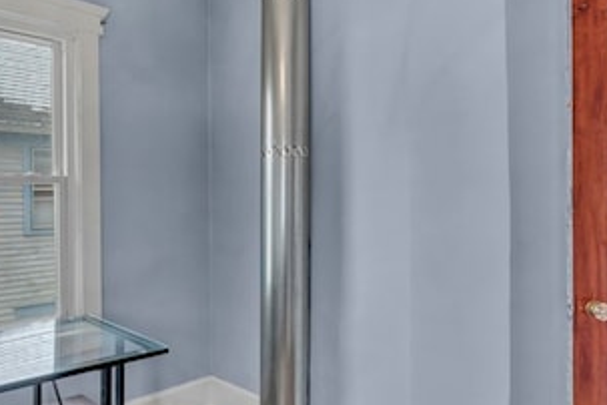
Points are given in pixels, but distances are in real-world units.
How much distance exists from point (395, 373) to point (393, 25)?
5.28 ft

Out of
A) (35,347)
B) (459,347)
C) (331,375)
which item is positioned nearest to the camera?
(35,347)

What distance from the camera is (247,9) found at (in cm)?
320

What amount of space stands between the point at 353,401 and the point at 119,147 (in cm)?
178

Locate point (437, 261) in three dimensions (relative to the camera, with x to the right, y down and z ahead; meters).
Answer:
(0.54, 0.25, 2.49)

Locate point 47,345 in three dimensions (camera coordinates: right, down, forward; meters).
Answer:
(-1.01, 0.56, 2.07)

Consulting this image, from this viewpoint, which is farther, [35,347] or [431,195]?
[431,195]

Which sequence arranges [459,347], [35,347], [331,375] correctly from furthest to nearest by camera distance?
[331,375] → [459,347] → [35,347]

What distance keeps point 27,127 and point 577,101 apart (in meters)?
2.36

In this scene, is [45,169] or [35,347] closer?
[35,347]

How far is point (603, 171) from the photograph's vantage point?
88.9 inches

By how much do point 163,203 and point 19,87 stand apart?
1.02 meters

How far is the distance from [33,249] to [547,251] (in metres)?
2.26

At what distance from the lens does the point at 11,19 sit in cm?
239

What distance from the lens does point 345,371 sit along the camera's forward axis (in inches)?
114

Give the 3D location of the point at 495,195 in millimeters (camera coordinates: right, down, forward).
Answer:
(732, -31, 2359)

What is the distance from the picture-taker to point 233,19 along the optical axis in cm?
328

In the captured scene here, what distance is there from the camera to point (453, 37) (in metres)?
2.44

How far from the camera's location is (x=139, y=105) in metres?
3.01

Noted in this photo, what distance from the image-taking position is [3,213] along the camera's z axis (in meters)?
2.45

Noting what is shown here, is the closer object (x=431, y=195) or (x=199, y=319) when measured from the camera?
(x=431, y=195)

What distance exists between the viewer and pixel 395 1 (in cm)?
265

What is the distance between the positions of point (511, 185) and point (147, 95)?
190cm
